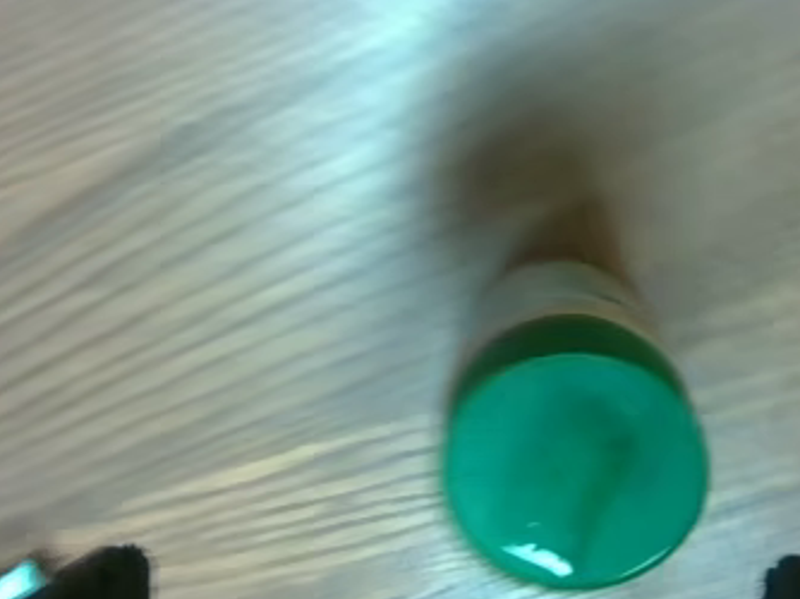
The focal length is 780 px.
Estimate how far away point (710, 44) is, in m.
0.23
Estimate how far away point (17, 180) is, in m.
0.26
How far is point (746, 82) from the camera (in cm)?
23.6
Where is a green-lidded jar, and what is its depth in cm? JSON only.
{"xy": [576, 444], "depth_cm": 18.0}
